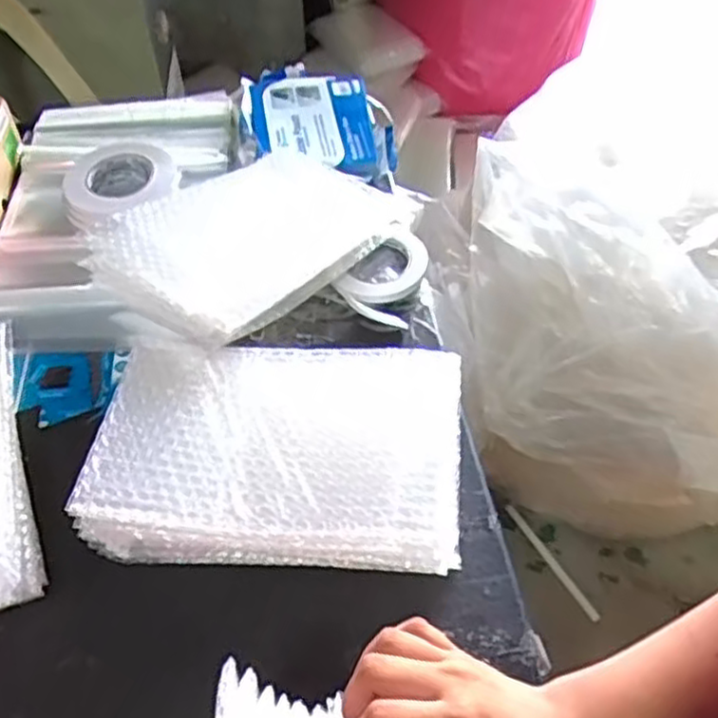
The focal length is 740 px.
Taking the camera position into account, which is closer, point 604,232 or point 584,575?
point 604,232

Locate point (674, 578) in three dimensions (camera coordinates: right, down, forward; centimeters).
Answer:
(57.4, 40.0, 134.9)

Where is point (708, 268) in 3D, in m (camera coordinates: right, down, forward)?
(0.396, -0.103, 0.839)

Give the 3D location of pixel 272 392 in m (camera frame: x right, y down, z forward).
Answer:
(-0.076, 0.030, 0.652)

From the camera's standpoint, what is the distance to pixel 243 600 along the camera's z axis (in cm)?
60.2

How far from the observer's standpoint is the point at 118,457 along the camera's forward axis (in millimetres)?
594

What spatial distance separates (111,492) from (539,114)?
0.896 metres

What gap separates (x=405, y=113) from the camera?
183.4cm

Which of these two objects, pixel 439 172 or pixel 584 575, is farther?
pixel 439 172

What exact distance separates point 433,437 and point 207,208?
0.365m

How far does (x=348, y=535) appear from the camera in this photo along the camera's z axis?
1.823 feet

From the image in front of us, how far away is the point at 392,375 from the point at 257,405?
120 millimetres

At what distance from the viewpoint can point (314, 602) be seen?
0.605 meters

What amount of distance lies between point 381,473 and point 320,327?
25.4cm

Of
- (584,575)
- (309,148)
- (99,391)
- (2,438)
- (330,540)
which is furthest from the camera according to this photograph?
(584,575)

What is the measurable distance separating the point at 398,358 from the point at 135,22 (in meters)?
0.987

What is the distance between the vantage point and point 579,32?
2.107 meters

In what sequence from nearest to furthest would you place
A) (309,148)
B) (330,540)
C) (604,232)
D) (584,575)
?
(330,540), (604,232), (309,148), (584,575)

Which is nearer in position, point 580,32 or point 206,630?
point 206,630

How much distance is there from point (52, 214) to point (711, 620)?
862mm

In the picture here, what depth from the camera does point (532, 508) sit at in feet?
4.601

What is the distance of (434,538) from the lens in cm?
55.3

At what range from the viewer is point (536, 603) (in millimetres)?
1346
